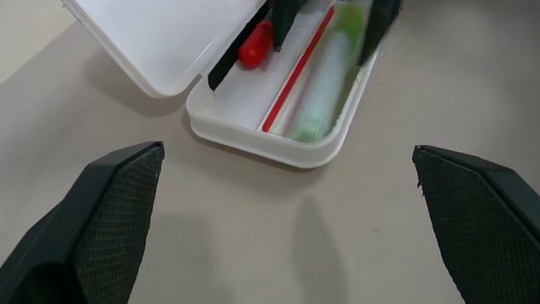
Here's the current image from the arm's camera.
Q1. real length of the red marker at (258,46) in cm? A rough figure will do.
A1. 3 centimeters

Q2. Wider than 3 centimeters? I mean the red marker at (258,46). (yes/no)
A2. no

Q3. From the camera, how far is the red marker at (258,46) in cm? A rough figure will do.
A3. 23 centimeters

